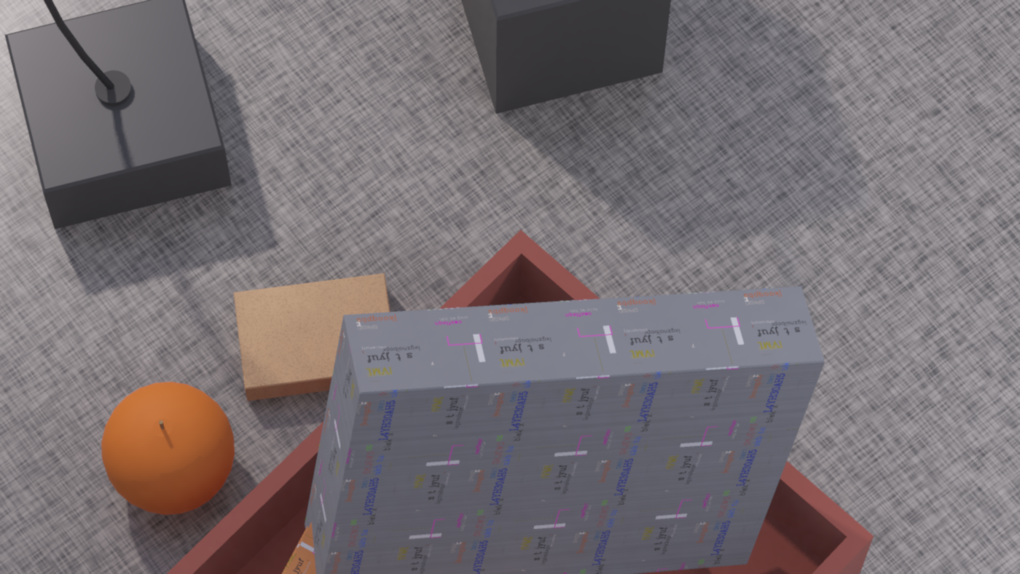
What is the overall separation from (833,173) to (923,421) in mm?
185

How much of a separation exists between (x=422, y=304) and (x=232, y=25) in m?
0.245

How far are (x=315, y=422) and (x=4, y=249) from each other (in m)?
0.242

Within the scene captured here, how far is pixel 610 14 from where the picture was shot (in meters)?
2.076

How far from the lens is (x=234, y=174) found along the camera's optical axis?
2.151 metres

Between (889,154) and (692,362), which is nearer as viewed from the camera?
(692,362)

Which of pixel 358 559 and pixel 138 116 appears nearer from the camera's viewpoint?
pixel 358 559

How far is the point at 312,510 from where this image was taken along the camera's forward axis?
6.329 ft

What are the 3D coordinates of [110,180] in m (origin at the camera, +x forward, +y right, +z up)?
(2.087, -0.261, 0.070)

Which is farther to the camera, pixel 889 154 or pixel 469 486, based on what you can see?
pixel 889 154

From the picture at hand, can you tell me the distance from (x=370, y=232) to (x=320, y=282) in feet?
0.198

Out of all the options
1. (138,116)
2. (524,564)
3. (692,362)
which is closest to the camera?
(692,362)

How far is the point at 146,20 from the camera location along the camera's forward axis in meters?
2.124

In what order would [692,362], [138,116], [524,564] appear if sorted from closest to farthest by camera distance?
[692,362], [524,564], [138,116]

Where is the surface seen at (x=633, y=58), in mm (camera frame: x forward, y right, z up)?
(2147, 83, 153)

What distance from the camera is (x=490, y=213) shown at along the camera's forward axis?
2141 millimetres

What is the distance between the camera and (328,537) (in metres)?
1.882

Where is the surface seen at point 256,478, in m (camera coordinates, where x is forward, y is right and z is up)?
(2.069, -0.164, -0.124)

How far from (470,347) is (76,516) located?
0.386 m

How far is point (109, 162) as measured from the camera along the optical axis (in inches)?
82.06

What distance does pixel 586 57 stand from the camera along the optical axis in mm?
2125

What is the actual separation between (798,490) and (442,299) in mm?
284

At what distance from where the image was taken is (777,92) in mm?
2177
